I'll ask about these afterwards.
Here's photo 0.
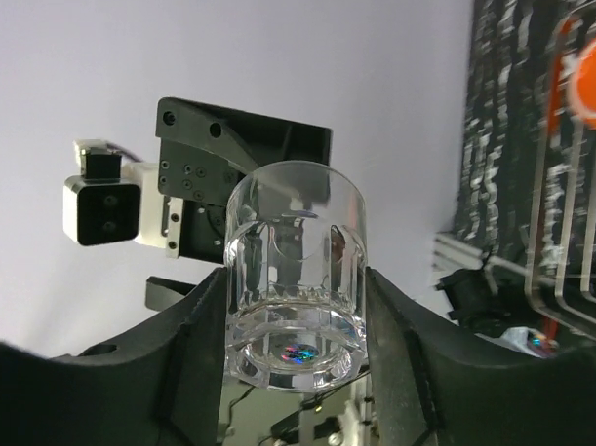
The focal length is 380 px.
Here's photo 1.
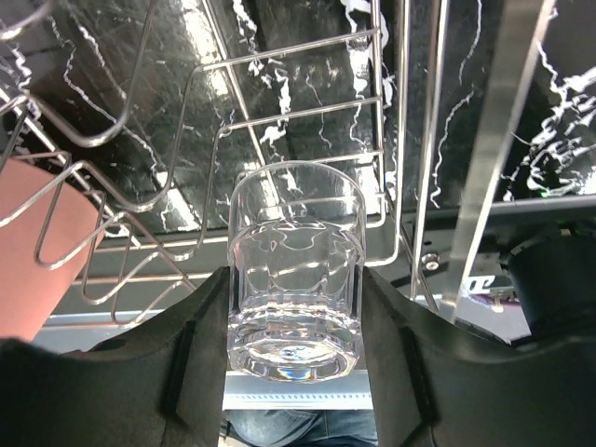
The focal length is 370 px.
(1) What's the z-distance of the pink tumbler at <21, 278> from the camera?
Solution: I'd estimate 17.6 cm.
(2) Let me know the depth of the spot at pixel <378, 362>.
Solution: Somewhere near 11.4 cm.
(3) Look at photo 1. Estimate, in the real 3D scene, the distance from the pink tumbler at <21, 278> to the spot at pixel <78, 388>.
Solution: 16.7 cm
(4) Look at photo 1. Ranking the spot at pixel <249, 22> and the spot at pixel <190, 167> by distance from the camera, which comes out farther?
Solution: Looks like the spot at pixel <190, 167>.
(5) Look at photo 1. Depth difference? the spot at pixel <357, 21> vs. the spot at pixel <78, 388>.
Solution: Close to 11.6 cm.
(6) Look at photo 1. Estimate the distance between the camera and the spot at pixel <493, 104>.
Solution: Estimated at 19.3 cm.
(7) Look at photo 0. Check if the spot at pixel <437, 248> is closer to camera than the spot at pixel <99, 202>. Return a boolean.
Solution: false
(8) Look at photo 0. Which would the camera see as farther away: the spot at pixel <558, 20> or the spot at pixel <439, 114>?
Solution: That would be the spot at pixel <439, 114>.
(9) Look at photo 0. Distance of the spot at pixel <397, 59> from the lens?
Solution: Around 76.3 cm.
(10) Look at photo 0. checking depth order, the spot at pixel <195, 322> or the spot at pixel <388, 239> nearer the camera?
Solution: The spot at pixel <195, 322> is the nearer one.
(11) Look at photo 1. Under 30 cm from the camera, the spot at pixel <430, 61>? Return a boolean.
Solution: true
